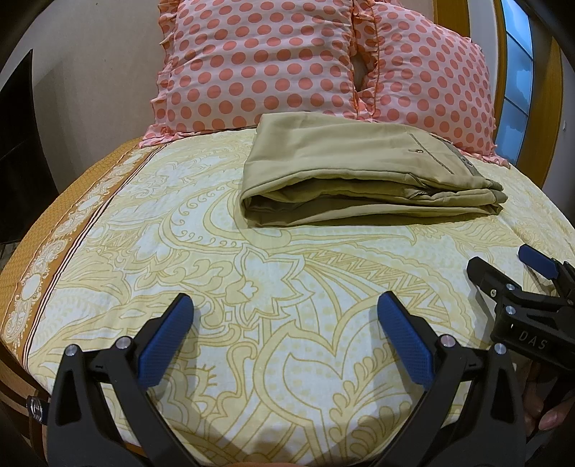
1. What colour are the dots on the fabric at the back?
Reddish pink
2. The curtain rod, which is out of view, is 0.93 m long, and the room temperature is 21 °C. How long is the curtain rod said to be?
The curtain rod is said to be 0.93 m long.
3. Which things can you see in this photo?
Bed, patterned sheet, pillows, folded cloth, black gripper
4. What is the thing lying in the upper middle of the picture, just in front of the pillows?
A folded piece of cloth
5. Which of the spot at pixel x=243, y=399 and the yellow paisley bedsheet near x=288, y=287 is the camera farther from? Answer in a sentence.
That's the yellow paisley bedsheet near x=288, y=287.
